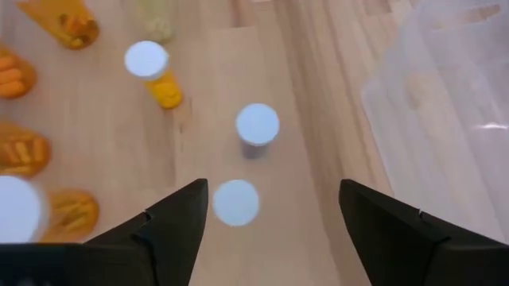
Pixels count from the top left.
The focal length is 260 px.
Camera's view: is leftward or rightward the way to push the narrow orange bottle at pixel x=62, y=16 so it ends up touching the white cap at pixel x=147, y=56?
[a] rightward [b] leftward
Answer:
[a] rightward
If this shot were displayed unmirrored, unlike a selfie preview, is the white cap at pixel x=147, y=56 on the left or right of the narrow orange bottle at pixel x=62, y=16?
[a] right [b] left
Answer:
[a] right
